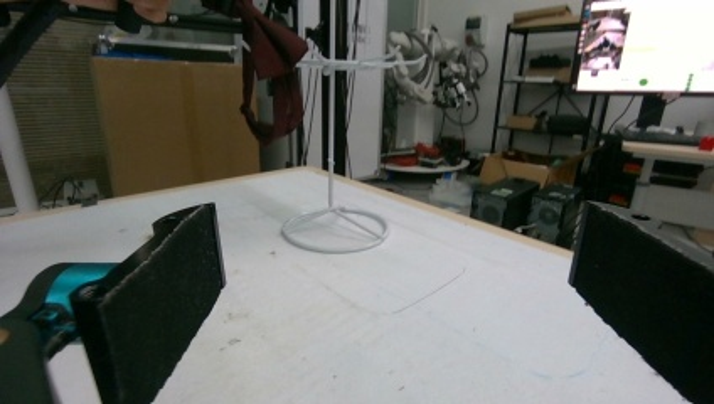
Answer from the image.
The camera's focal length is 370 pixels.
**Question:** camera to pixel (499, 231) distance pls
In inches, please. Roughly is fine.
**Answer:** 19 in.

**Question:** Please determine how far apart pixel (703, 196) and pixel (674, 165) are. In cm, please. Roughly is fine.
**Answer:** 80 cm.

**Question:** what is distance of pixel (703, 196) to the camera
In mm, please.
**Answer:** 1433 mm.

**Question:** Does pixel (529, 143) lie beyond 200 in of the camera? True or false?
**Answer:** False.

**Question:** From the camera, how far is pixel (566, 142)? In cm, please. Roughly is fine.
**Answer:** 285 cm.

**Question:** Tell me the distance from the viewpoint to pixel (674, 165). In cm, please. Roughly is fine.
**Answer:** 207 cm.

